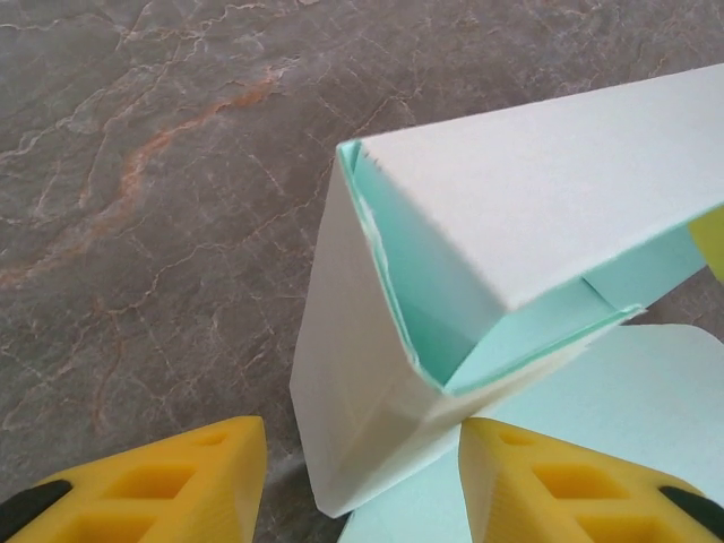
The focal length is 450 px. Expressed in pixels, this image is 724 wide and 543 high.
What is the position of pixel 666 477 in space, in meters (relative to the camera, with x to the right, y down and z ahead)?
(0.046, 0.031, 0.066)

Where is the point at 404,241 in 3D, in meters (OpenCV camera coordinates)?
(0.007, -0.005, 0.067)

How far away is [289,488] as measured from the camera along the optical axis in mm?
150

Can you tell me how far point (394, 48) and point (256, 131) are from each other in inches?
3.59

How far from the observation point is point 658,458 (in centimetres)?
17.8

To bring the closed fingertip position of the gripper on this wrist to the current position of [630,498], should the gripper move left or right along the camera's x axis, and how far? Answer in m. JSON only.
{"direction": "right", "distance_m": 0.036}

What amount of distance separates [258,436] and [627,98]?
0.375 ft

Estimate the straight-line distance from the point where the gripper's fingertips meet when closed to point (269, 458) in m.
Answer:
0.071

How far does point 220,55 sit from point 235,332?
0.122 m

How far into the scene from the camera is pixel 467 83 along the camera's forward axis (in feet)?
0.768

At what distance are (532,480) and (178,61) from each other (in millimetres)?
198

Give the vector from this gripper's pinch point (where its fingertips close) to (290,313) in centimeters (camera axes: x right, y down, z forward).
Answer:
(-2.6, -1.9, 7.5)

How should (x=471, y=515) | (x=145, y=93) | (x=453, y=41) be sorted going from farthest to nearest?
(x=453, y=41)
(x=145, y=93)
(x=471, y=515)

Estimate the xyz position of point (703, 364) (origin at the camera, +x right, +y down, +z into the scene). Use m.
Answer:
(0.156, 0.042, 0.199)

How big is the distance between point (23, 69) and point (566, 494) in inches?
8.50

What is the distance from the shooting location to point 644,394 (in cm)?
18.6

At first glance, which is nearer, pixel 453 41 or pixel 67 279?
pixel 67 279

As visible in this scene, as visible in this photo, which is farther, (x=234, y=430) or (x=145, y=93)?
(x=145, y=93)

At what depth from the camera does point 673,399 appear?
188 mm

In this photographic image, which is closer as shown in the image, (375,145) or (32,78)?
(375,145)

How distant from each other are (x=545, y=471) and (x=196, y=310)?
0.411ft

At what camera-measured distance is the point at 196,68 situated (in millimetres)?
188

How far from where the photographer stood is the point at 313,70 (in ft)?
0.676

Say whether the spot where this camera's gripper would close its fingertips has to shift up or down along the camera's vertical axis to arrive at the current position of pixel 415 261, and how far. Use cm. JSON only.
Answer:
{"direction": "up", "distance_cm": 3.6}

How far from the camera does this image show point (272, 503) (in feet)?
0.483

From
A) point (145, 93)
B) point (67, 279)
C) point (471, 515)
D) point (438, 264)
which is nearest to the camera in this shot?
point (438, 264)

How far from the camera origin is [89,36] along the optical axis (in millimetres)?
177
